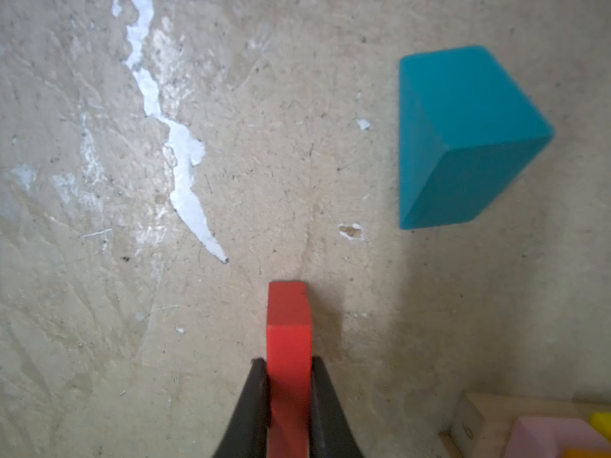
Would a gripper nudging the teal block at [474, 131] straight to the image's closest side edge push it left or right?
Right
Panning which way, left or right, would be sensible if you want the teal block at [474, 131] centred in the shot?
Right
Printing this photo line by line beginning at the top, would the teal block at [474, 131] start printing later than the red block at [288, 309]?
No
